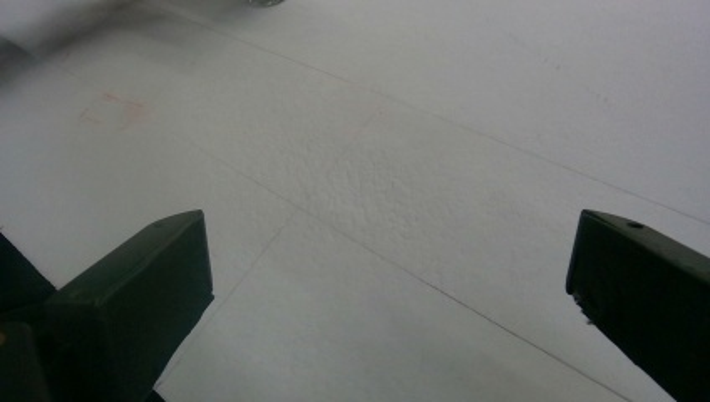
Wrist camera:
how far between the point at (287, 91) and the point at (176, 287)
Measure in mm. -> approx 195 millimetres
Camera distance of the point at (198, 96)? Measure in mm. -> The point at (198, 96) sits about 256 millimetres away.
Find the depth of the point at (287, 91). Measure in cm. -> Looks like 24.7 centimetres.
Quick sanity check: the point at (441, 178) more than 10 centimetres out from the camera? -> yes
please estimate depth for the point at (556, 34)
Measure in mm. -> The point at (556, 34) sits about 241 millimetres away.
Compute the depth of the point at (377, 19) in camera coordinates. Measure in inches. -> Its depth is about 10.7 inches.
